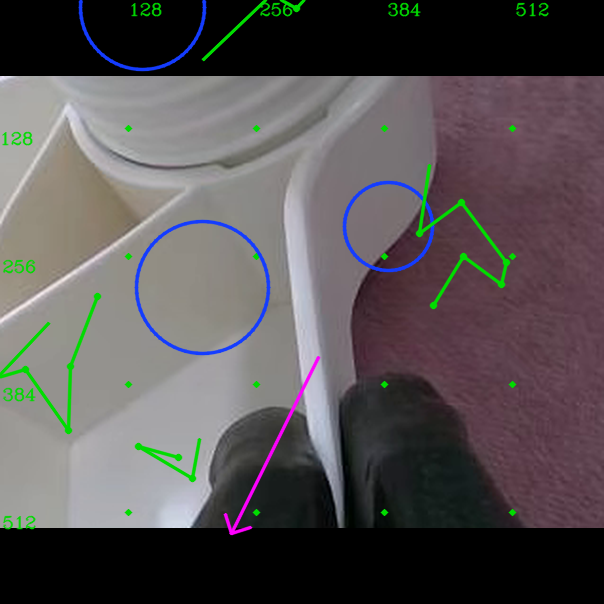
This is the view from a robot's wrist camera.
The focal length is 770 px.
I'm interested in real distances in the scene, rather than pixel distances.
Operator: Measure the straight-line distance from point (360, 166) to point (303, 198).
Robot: 1.6 cm
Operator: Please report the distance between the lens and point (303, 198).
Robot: 11.4 cm
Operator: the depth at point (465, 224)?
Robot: 14.8 cm
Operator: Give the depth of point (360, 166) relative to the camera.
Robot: 12.5 cm
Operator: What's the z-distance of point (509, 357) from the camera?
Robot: 13.3 cm
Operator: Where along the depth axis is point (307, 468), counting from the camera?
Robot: 7.3 cm
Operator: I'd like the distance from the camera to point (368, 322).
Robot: 14.3 cm
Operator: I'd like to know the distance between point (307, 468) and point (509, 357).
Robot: 6.9 cm
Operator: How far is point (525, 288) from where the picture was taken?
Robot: 13.8 cm
